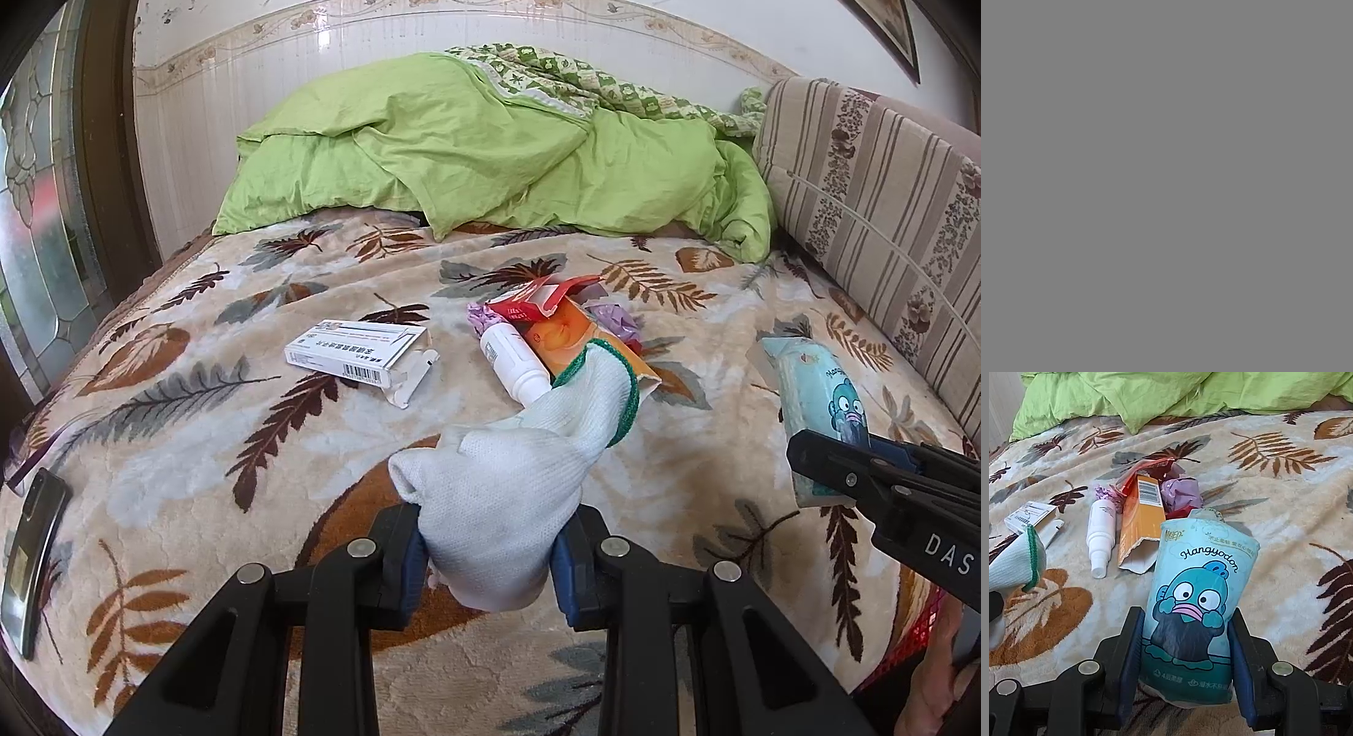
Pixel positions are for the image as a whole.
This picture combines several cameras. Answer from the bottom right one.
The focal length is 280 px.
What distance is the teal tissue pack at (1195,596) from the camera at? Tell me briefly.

Around 0.103 m.

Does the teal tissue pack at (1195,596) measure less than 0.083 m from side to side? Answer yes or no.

yes

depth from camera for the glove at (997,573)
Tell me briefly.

Somewhere near 0.146 m.

